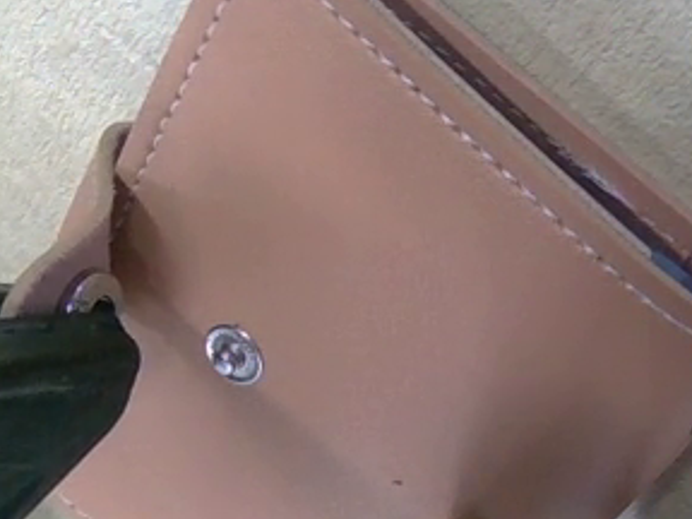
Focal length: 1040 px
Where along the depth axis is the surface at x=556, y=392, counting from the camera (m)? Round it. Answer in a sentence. From where the picture was taken, the surface at x=556, y=392 is about 0.12 m away.
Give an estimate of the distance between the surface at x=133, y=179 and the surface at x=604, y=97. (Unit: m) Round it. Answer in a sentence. The surface at x=604, y=97 lies at a distance from the surface at x=133, y=179 of about 0.06 m.
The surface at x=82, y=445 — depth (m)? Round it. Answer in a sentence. In this image, the depth of the surface at x=82, y=445 is roughly 0.13 m.
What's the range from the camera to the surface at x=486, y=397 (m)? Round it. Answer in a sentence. The distance from the camera to the surface at x=486, y=397 is 0.13 m.
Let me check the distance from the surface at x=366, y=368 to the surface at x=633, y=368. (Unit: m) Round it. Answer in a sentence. The straight-line distance between the surface at x=366, y=368 and the surface at x=633, y=368 is 0.04 m.
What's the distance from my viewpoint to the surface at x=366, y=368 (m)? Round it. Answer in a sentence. Along the camera's viewing axis, the surface at x=366, y=368 is 0.13 m out.
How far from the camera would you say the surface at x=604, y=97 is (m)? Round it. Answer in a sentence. Measured from the camera, the surface at x=604, y=97 is 0.13 m away.
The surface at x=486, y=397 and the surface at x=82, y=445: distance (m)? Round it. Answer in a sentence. The distance of the surface at x=486, y=397 from the surface at x=82, y=445 is about 0.05 m.
